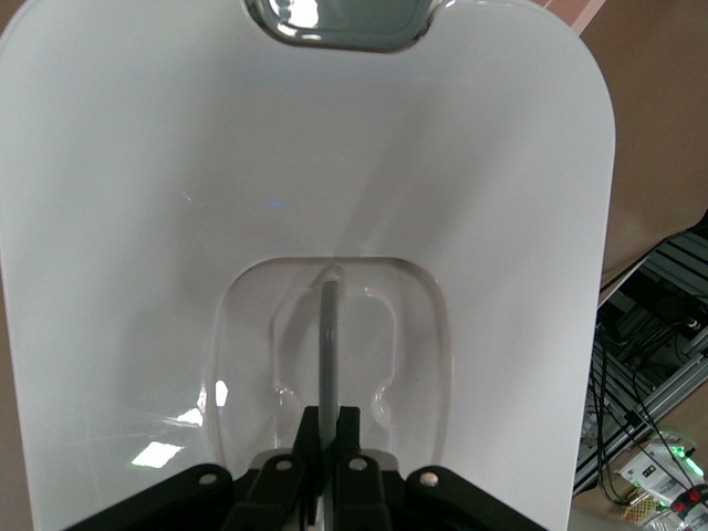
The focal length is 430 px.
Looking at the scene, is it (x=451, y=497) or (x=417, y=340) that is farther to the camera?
(x=417, y=340)

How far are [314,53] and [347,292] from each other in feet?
0.321

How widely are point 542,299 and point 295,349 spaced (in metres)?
0.117

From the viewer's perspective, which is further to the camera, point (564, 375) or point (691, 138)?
point (691, 138)

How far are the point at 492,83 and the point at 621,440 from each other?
4.739ft

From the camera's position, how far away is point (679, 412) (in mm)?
1196

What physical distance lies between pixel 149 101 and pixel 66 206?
0.050 metres

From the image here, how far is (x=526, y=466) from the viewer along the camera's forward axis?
0.225 metres

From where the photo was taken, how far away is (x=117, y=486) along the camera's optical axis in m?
0.183

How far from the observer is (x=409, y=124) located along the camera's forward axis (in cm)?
17.2

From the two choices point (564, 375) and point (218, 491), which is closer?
point (218, 491)

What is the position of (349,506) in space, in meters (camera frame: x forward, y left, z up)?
(0.093, 0.002, -0.051)

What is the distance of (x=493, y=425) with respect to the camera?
0.719 ft

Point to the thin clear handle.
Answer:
(329, 344)

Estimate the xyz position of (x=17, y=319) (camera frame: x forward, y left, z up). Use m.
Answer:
(0.157, 0.126, -0.018)

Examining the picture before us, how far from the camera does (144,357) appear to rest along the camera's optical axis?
18.4cm

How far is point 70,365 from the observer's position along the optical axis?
0.560 ft

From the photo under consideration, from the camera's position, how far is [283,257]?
18.3 cm
